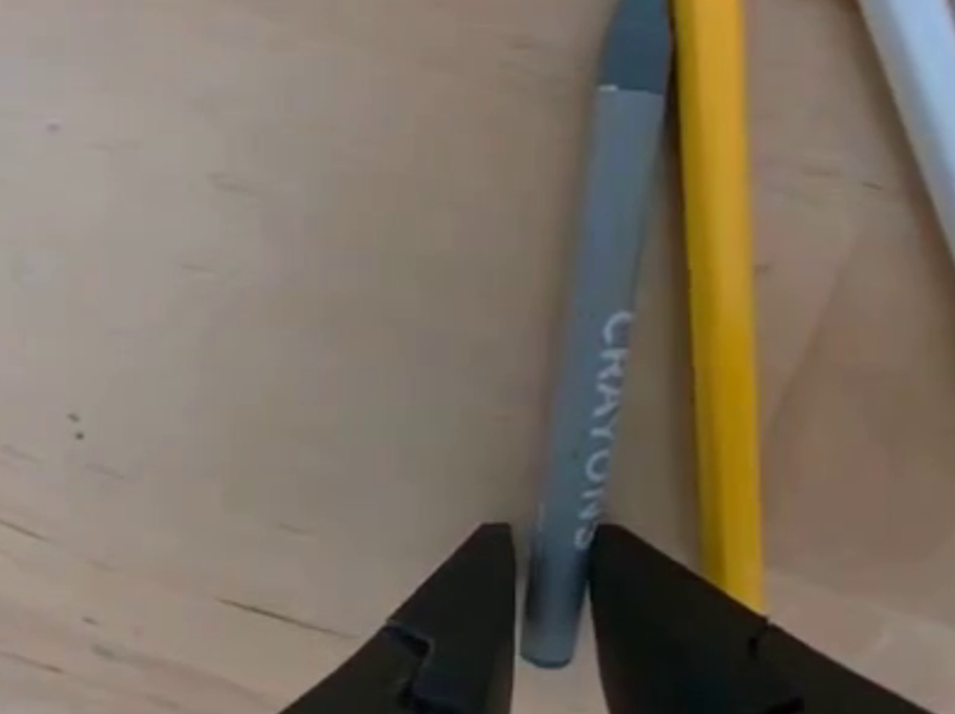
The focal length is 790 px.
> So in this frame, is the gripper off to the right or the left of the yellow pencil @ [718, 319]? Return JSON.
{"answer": "left"}
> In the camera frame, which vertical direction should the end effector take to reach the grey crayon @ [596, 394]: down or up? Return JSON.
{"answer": "up"}
